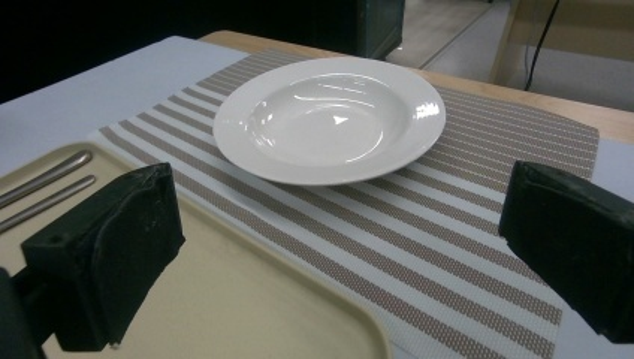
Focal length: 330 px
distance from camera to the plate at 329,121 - 0.340 meters.
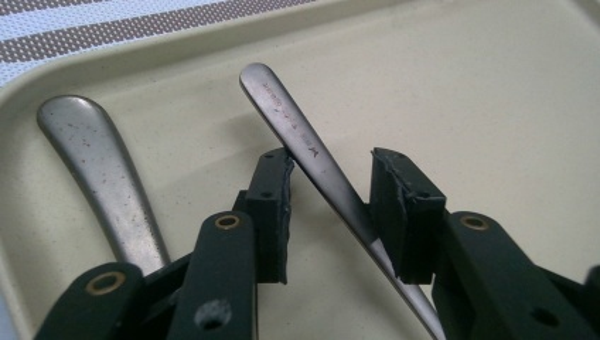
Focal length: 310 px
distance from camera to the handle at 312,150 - 0.092 meters.
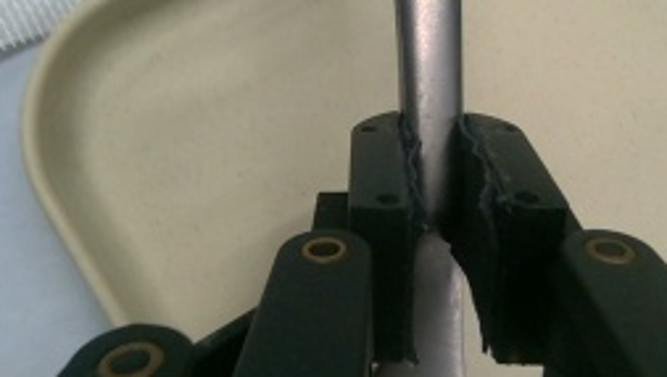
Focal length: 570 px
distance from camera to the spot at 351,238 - 0.073 meters.
